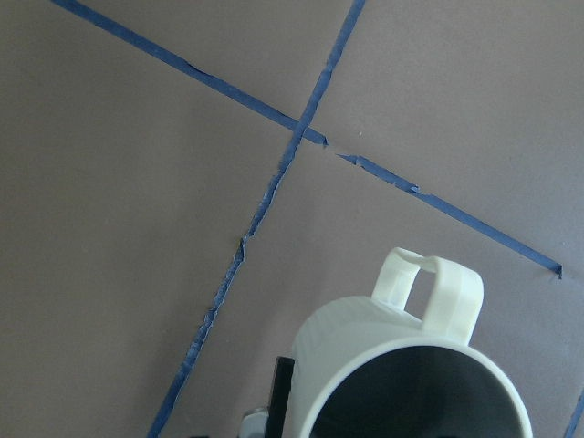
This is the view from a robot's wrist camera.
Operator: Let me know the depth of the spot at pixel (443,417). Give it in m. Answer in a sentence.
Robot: The spot at pixel (443,417) appears at a camera distance of 0.215 m.
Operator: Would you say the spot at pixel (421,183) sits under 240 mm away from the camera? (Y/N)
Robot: N
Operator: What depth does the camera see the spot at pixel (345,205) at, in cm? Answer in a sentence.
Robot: The distance from the camera to the spot at pixel (345,205) is 38.1 cm.
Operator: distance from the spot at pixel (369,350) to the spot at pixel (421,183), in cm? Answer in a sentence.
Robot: Between the spot at pixel (369,350) and the spot at pixel (421,183), the distance is 25.3 cm.
